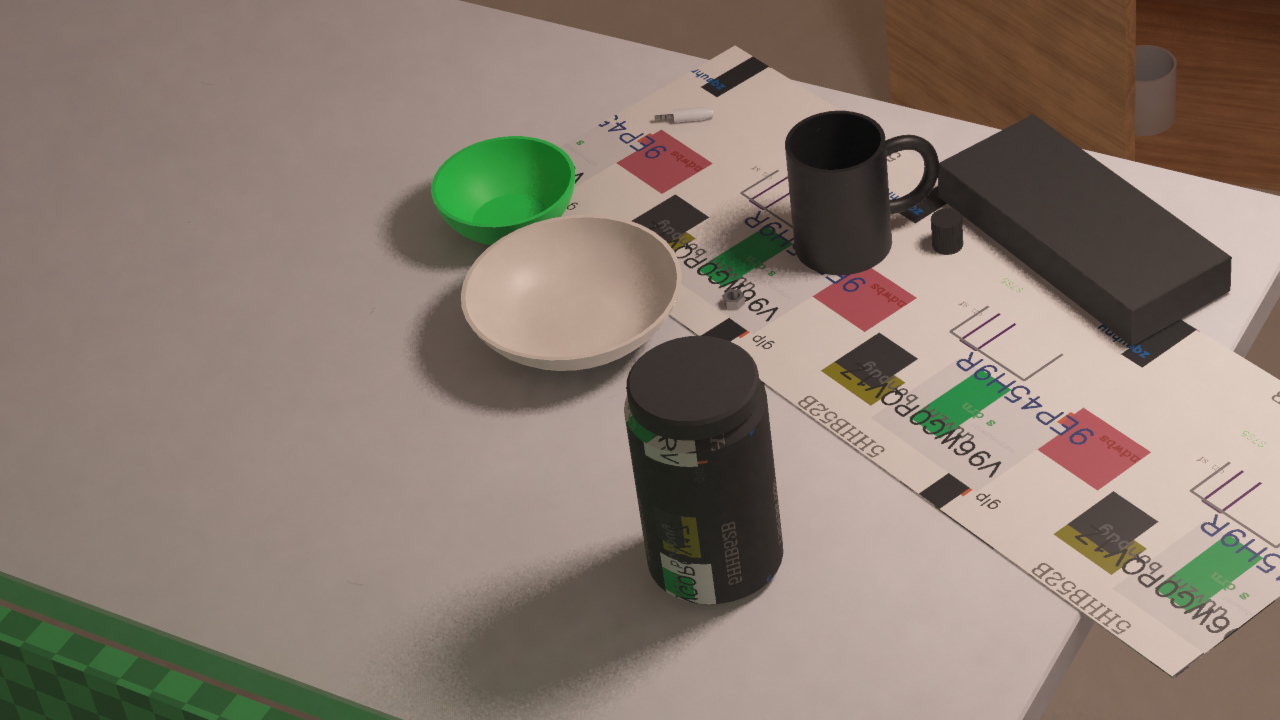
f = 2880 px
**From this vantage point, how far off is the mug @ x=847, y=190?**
The depth is 6.1 ft.

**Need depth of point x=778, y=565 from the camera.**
Looks like 5.6 ft.

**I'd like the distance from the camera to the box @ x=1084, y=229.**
The camera is 6.1 ft from the box @ x=1084, y=229.

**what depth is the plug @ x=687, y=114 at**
About 6.7 ft.

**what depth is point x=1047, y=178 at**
Close to 6.3 ft.

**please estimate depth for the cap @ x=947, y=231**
I'd say 6.2 ft.

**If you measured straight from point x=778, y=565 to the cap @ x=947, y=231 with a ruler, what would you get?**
About 1.0 ft.

